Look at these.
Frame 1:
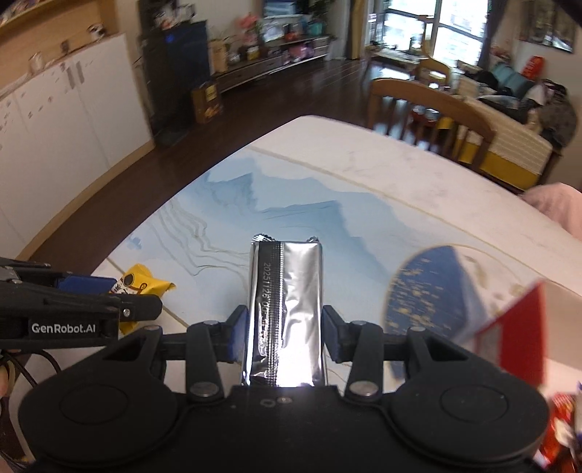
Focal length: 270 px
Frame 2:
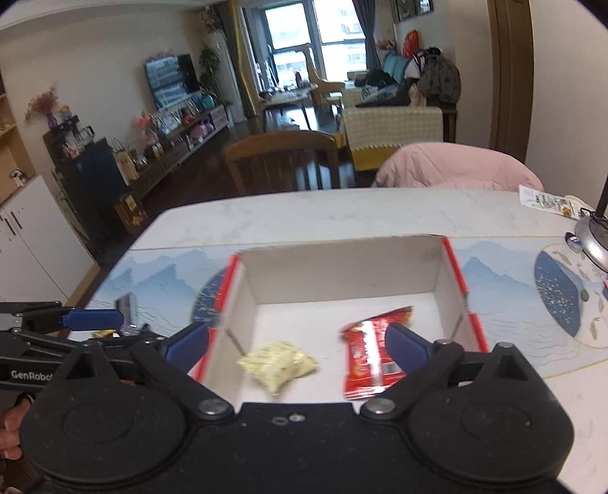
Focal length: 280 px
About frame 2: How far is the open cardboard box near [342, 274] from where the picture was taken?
1.3 feet

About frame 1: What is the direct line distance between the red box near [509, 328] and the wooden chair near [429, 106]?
2.6 feet

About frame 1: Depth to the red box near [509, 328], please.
0.6 feet

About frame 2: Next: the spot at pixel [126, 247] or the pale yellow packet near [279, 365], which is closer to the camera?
the pale yellow packet near [279, 365]

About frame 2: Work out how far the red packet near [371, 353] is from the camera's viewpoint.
1.0 feet

